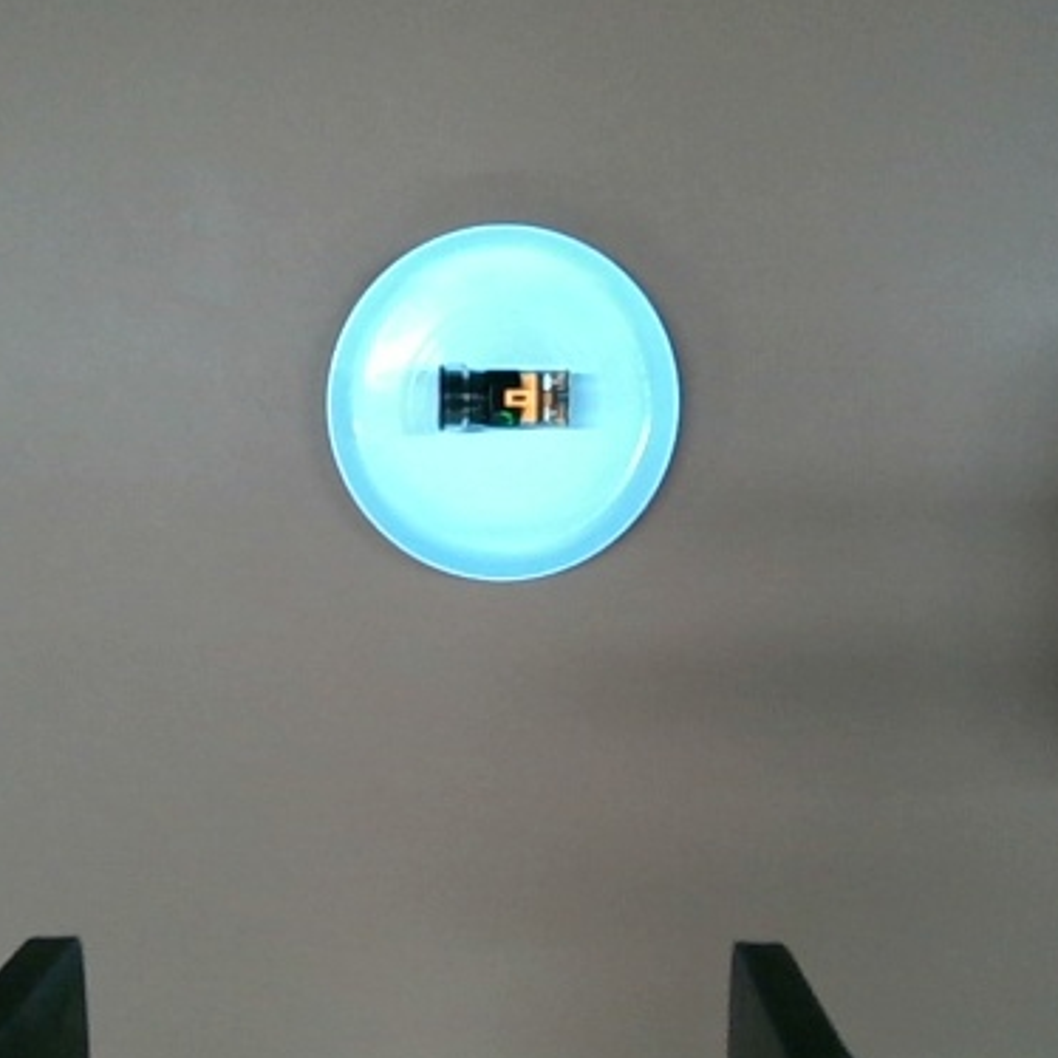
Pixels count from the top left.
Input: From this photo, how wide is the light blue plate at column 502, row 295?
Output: The light blue plate at column 502, row 295: about 7.3 in.
